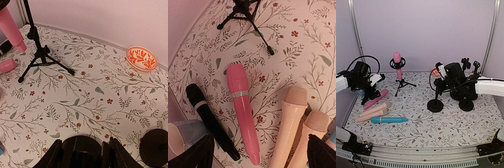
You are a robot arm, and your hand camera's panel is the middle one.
- the cup @ column 182, row 134 left/right from fingers: 0.16 m left
- required lateral move for the pink microphone @ column 242, row 108: Left
- Wrist camera up/down from the gripper axis toward the cup @ column 182, row 134: Down
- the cup @ column 182, row 134 ahead of fingertips along the gripper's pointing direction: 0.07 m
